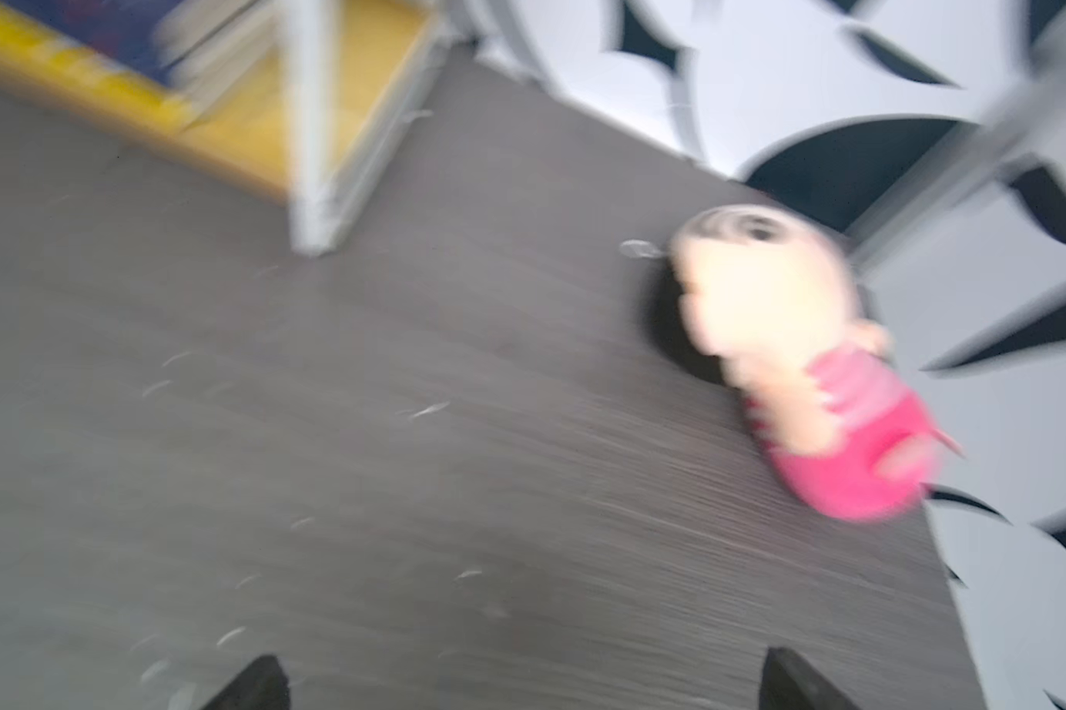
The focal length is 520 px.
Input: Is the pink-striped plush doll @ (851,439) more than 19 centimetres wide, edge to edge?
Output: No.
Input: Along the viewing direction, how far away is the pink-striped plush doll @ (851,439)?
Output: 25.6 centimetres.
